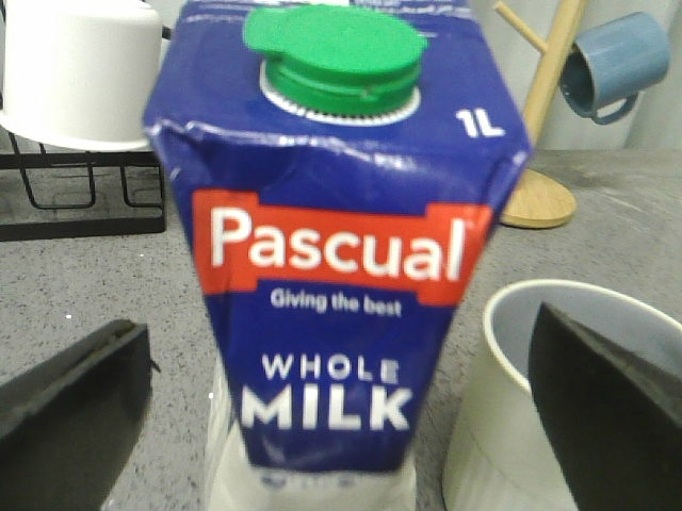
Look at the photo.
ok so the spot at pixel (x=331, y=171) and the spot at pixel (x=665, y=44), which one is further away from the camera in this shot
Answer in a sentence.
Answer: Ranking the spot at pixel (x=331, y=171) and the spot at pixel (x=665, y=44) by depth, the farther comes out as the spot at pixel (x=665, y=44).
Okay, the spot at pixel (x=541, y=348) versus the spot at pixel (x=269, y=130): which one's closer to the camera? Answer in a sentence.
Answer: Of the spot at pixel (x=541, y=348) and the spot at pixel (x=269, y=130), nearest the camera position is the spot at pixel (x=269, y=130).
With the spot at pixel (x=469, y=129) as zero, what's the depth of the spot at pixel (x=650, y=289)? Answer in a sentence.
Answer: The depth of the spot at pixel (x=650, y=289) exceeds that of the spot at pixel (x=469, y=129) by 35.8 centimetres.
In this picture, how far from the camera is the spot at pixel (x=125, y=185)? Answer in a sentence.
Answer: Seen from the camera, the spot at pixel (x=125, y=185) lies at a depth of 42.5 centimetres.
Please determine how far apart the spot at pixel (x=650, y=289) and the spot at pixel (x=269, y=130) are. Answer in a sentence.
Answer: Going straight from the spot at pixel (x=650, y=289) to the spot at pixel (x=269, y=130) covers 44.9 centimetres.
